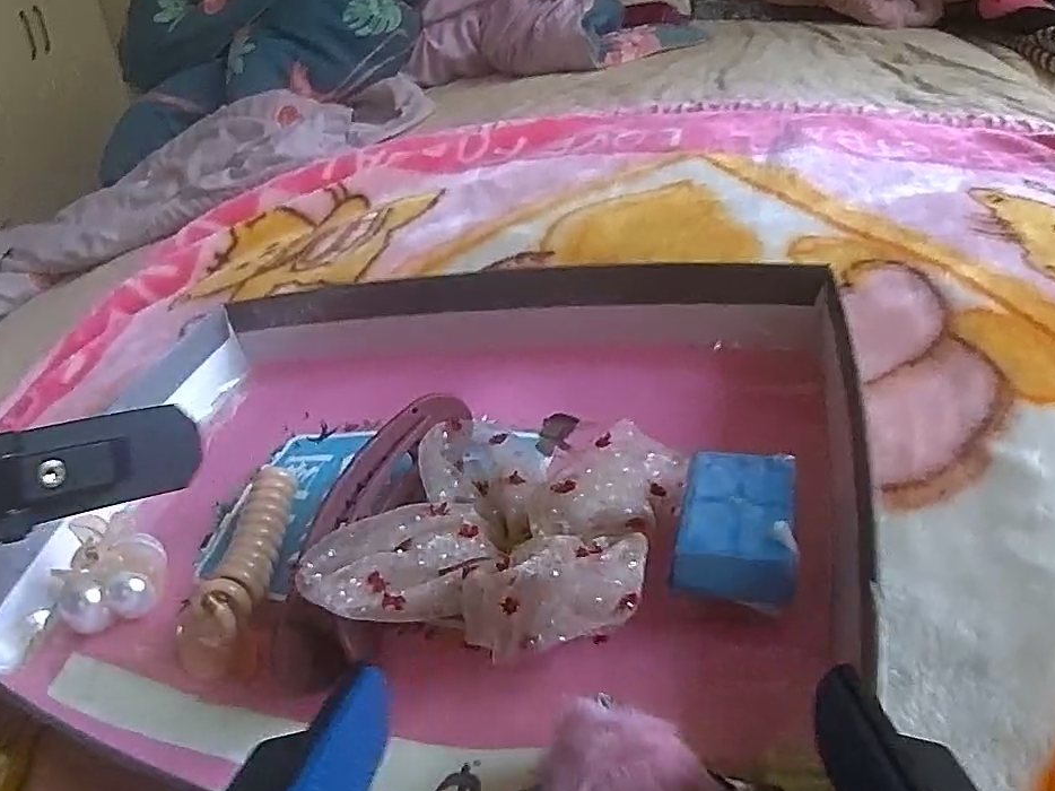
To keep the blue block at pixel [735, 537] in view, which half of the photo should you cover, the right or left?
left

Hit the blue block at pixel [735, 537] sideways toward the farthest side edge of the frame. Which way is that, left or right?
left

